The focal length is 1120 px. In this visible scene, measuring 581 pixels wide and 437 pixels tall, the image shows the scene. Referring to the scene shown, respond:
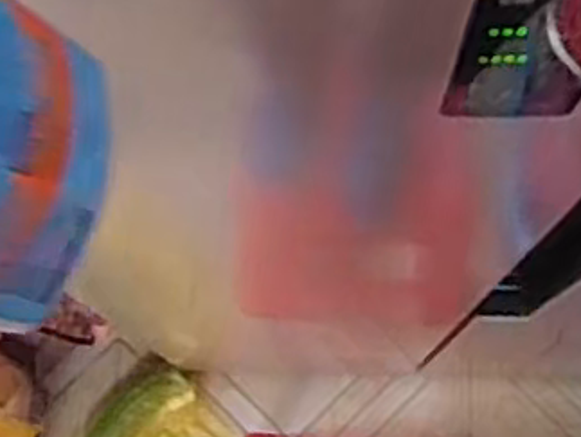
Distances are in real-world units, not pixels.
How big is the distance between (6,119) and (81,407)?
1.688 metres

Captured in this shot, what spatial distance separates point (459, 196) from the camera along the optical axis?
65.92 inches

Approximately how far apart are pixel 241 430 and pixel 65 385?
321 millimetres

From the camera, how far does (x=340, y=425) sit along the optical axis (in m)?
1.957

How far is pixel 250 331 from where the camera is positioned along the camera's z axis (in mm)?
2115

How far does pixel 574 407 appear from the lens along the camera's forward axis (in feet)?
6.435

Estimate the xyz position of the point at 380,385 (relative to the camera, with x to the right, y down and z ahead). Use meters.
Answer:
(0.155, 0.289, 1.932)

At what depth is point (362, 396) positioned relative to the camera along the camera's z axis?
1954 millimetres

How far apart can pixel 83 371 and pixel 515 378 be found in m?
0.749

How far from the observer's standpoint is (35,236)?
1.098ft

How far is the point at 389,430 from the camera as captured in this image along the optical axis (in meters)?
1.937

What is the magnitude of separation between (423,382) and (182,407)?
0.418m

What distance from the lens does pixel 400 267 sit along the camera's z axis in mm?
1772

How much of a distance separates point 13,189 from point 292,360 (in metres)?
1.851

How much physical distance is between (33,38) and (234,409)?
1653mm

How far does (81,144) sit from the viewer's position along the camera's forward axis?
345 mm

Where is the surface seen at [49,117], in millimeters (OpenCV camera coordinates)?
(-70, -29, 324)

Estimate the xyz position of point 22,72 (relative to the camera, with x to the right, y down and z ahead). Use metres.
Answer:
(-0.073, -0.040, 0.307)
